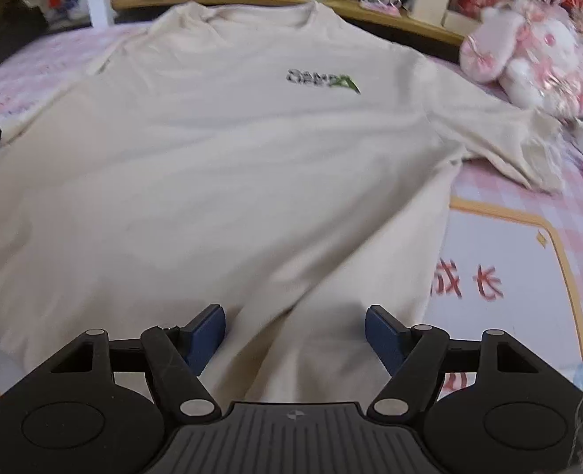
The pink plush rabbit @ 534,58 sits 30.6 cm from the camera.
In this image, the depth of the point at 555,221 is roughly 24.4 cm.
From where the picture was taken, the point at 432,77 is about 36.4 cm away.
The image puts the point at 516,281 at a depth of 20.3 cm.
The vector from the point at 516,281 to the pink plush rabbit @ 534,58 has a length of 33.5 cm.
